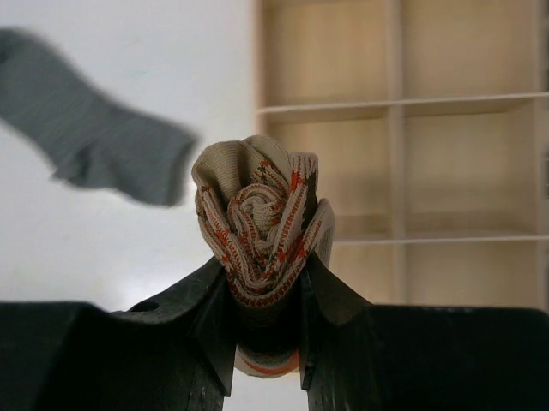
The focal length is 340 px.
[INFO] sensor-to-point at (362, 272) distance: 312 millimeters
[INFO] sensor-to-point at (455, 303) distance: 303 millimeters
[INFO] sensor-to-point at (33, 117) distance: 334 millimeters
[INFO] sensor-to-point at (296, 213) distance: 114 millimeters
